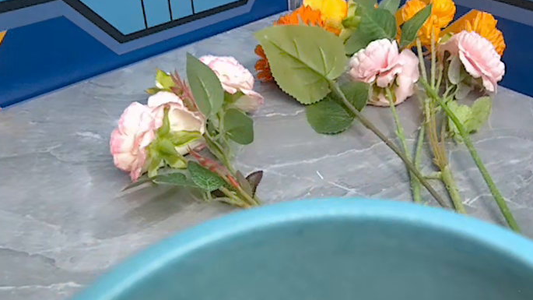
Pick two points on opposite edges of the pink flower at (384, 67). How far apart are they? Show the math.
Physical size ≈ 6.5 cm
Edges: (368, 44), (406, 98)
Size in the image = √((406 − 368)² + (98 − 44)²) = 66 px
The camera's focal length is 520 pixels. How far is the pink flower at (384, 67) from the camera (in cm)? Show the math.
Depth = focal length × physical size ÷ size in the image = 520 × 6.5 ÷ 66 = 51.2 cm
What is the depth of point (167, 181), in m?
0.422
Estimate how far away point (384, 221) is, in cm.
6.5
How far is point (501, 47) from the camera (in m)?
0.660
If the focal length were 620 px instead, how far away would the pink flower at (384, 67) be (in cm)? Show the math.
Depth = focal length × physical size ÷ size in the image = 620 × 6.5 ÷ 66 = 61.1 cm
